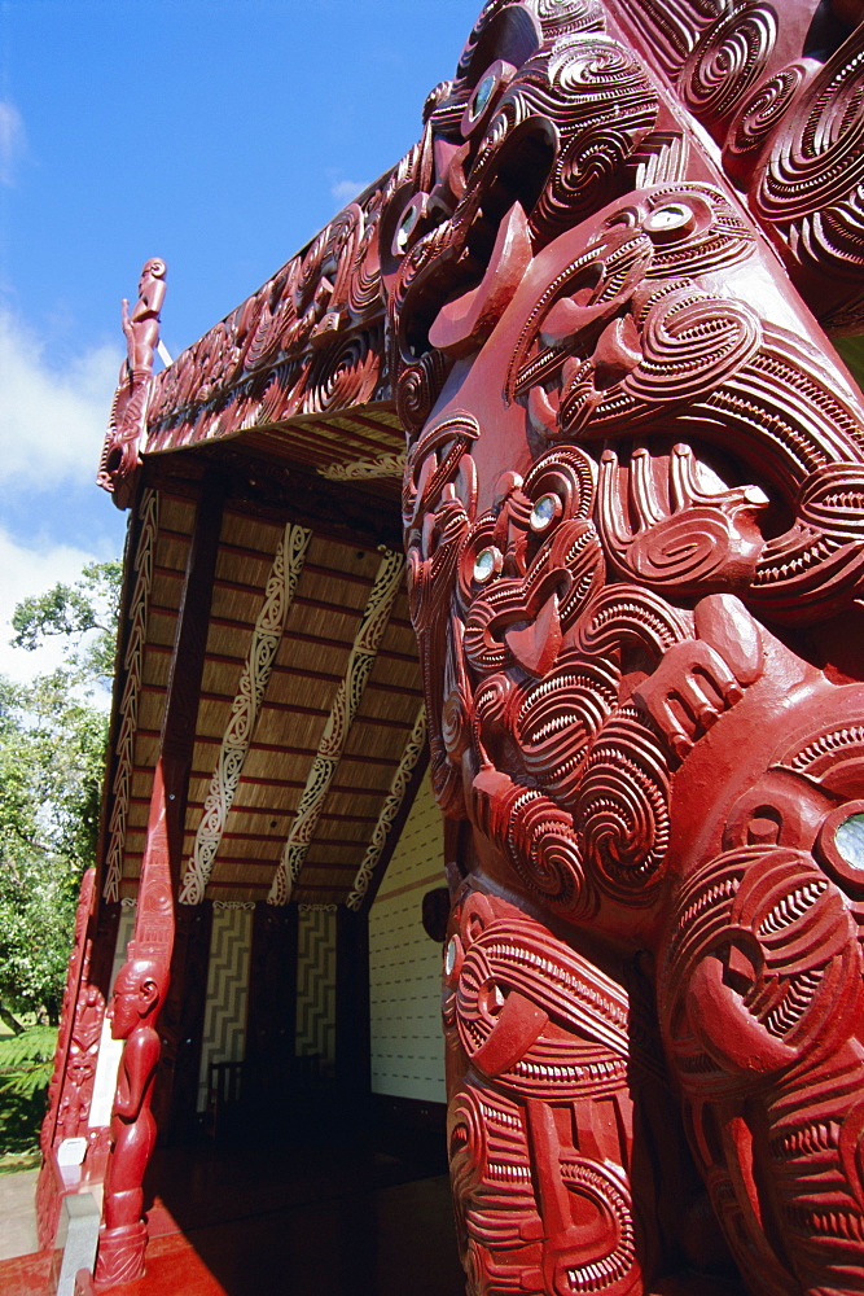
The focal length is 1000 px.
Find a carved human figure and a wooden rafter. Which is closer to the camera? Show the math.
Carved human figure: pixel (130, 1116), depth ≈ 341.5 cm
Wooden rafter: pixel (130, 694), depth ≈ 442.3 cm
Depths: 341.5 < 442.3
Closer: carved human figure
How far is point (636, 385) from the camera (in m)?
1.513
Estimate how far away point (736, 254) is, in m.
1.531
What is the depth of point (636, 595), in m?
1.461
